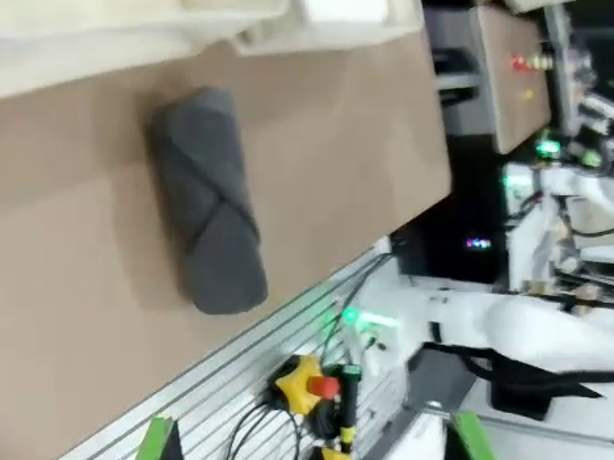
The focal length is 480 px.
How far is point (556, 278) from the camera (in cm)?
232.3
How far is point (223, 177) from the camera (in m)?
0.410
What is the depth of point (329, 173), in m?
0.648
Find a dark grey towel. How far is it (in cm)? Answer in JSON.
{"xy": [193, 133], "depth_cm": 38.8}
